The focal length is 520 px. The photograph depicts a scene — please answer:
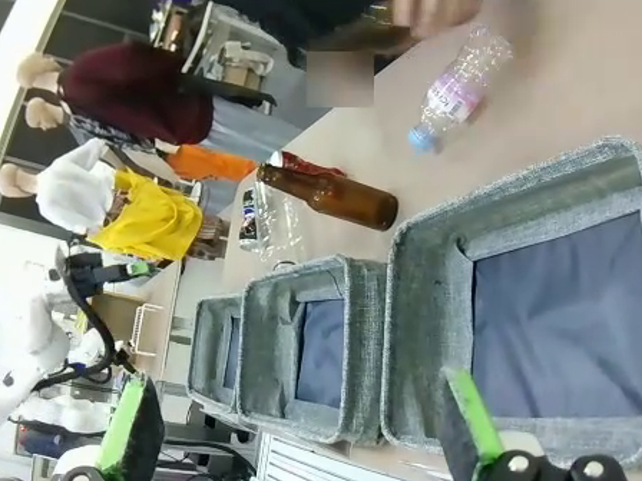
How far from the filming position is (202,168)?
2870mm

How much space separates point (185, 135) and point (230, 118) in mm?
216

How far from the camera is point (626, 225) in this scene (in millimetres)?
375

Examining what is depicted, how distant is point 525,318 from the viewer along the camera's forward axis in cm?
45.5

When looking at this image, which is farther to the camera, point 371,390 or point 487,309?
point 371,390

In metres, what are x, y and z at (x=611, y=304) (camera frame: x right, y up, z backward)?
(0.238, -0.050, -0.376)

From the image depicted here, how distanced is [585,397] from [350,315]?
0.27 metres

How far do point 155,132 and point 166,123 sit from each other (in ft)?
0.22

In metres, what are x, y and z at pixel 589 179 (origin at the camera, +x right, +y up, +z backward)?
(0.214, 0.049, -0.374)

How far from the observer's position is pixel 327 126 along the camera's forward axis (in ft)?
3.12

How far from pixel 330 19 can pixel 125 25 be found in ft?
21.68

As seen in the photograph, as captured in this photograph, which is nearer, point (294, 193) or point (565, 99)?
point (565, 99)

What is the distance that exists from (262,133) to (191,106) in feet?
1.17

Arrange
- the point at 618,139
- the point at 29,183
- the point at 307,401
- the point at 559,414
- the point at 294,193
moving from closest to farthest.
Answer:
the point at 618,139, the point at 559,414, the point at 294,193, the point at 307,401, the point at 29,183

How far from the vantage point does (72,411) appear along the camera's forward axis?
2.09m

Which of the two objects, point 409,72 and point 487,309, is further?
point 409,72

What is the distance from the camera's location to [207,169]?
2880 mm

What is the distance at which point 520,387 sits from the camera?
439 millimetres

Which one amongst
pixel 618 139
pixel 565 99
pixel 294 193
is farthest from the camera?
pixel 294 193

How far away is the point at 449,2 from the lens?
17.89 inches

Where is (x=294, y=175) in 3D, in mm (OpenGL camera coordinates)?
(-34, 85, -673)

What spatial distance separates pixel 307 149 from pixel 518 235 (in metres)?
0.59

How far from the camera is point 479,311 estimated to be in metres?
0.51
